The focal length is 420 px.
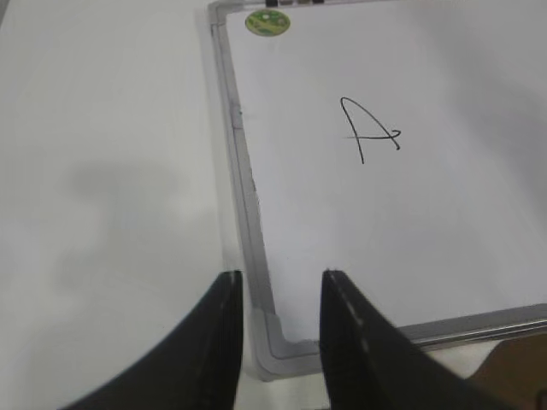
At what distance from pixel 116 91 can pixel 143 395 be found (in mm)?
427

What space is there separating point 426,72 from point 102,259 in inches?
15.12

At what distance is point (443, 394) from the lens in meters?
0.06

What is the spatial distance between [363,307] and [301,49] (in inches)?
17.23

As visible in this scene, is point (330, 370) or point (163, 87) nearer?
point (330, 370)

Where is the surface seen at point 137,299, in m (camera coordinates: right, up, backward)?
(-0.102, -0.081, -0.318)

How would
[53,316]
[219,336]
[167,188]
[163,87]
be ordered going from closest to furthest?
1. [219,336]
2. [53,316]
3. [167,188]
4. [163,87]

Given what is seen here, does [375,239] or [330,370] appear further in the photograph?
[375,239]

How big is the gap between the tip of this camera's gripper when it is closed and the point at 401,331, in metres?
0.22

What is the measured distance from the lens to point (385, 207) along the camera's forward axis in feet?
1.21

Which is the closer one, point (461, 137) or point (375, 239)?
point (375, 239)

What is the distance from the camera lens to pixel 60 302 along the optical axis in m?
0.31

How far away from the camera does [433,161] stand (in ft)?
1.31

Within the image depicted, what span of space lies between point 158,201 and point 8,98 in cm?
20.7

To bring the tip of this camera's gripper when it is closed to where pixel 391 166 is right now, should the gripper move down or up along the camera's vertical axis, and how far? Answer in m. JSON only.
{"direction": "up", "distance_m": 0.058}

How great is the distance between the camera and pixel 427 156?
1.320 feet

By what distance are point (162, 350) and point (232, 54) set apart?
17.42 inches

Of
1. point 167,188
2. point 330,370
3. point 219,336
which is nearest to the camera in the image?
point 219,336

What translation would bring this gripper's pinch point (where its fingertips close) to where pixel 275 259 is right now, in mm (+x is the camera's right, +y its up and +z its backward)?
(-1, -19, -217)

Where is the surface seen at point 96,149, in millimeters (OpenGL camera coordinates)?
(-167, 40, -398)

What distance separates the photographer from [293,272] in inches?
13.02

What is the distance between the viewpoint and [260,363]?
0.29 meters

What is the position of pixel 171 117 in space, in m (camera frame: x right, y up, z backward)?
(-0.103, 0.074, -0.425)

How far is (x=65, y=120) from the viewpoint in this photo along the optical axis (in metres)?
0.42

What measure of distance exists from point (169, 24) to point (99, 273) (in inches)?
12.64

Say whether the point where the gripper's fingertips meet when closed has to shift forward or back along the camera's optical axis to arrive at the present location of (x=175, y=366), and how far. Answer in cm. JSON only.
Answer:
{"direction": "back", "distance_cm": 4.7}

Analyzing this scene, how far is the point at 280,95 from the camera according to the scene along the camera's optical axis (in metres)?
0.44
